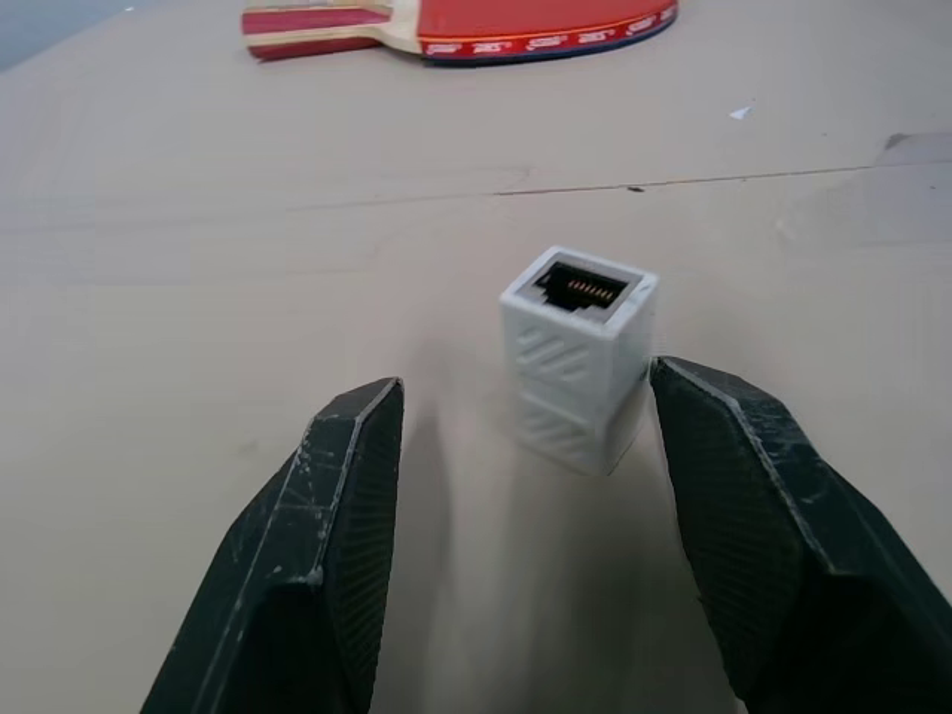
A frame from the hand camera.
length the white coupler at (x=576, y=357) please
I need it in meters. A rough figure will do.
0.04m, roughly.
